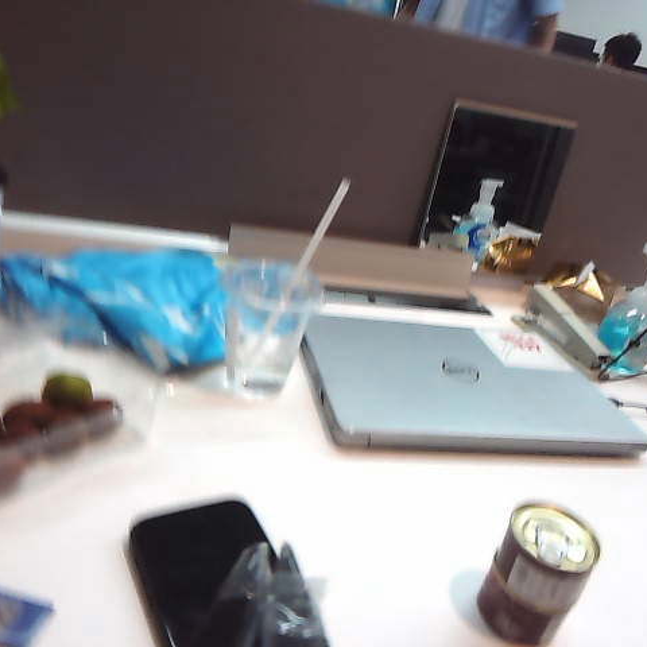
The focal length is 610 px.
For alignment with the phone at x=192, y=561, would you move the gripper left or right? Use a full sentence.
To center on the phone at x=192, y=561, the arm must translate left.

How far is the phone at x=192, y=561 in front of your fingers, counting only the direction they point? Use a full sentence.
The axial distance from the jaws to the phone at x=192, y=561 is 19.3 centimeters.

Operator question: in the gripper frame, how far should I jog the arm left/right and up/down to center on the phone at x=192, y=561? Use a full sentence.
The gripper should go 7.7 centimeters to the left and 22.9 centimeters down.

